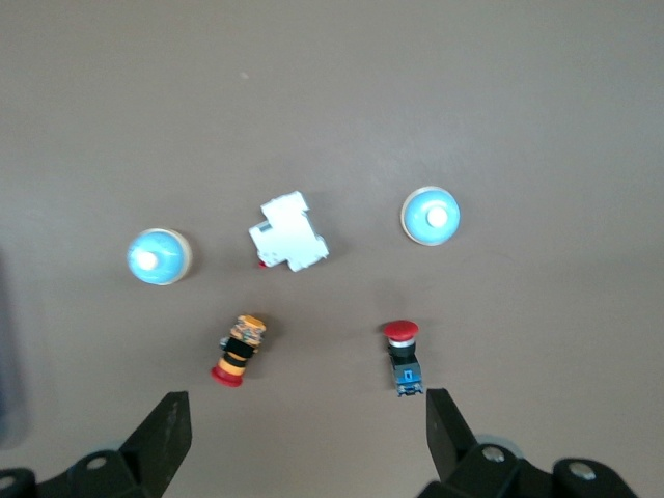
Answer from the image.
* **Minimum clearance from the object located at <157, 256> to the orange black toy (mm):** 76 mm
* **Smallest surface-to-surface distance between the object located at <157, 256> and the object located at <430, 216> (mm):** 235 mm
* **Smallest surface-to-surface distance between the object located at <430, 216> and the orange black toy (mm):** 188 mm
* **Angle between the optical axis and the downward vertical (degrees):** 7°
